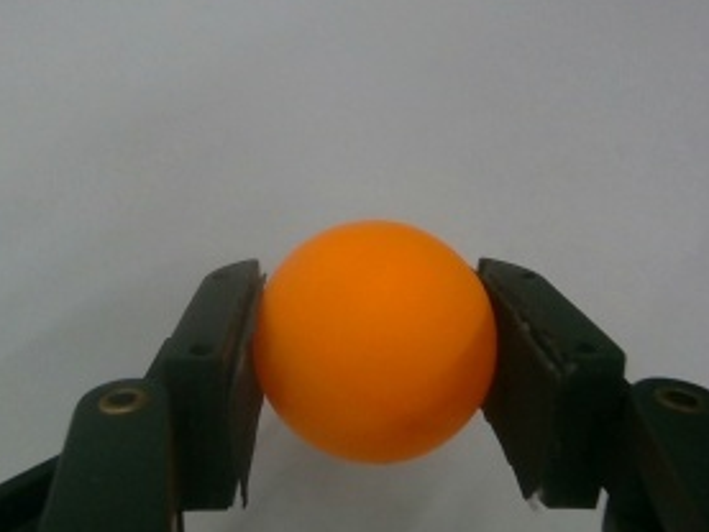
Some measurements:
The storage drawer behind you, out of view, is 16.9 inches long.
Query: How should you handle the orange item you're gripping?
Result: Keep a gentle, steady grip on both sides so it doesn't slip out or get squashed.
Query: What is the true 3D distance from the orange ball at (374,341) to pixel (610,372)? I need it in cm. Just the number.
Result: 2.8
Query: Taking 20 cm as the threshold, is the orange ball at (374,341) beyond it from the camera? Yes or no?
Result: No
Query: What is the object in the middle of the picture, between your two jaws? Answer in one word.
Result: Ball
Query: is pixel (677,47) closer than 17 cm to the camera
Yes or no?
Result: No
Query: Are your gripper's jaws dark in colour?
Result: Yes, they're dark.
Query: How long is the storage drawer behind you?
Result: 16.9 inches
